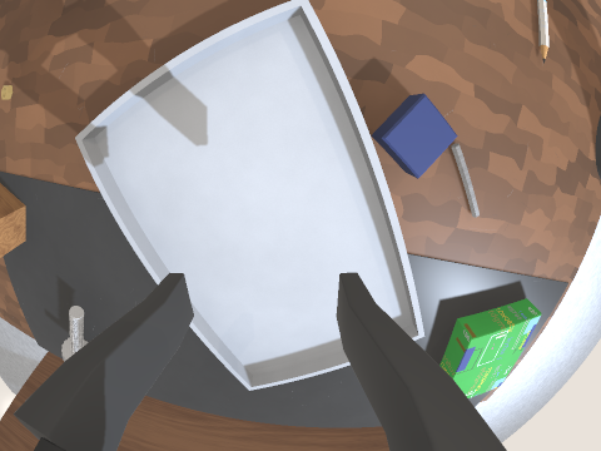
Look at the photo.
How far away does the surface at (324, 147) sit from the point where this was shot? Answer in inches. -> 5.9
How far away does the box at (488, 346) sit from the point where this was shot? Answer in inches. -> 7.5
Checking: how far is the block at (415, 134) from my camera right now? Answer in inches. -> 5.1
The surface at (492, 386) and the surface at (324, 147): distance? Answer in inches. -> 13.1
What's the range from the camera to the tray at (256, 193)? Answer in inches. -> 6.2
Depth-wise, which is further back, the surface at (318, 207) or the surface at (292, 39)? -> surface at (318, 207)
